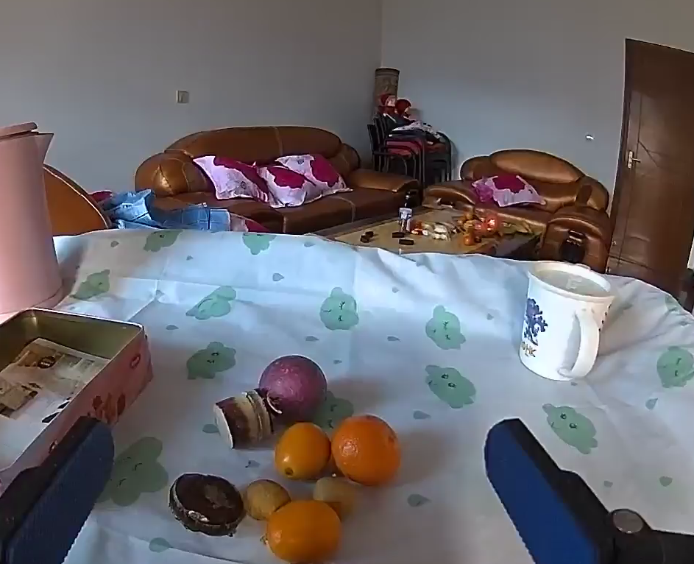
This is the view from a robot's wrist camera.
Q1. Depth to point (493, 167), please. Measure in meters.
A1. About 3.806 meters.

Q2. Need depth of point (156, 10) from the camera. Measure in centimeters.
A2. About 242.2 centimeters.

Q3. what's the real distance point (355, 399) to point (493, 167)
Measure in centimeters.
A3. About 384.4 centimeters.

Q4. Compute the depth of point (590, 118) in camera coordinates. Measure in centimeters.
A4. About 354.4 centimeters.

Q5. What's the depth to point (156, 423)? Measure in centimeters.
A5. About 31.2 centimeters.

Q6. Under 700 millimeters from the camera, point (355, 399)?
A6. Yes.

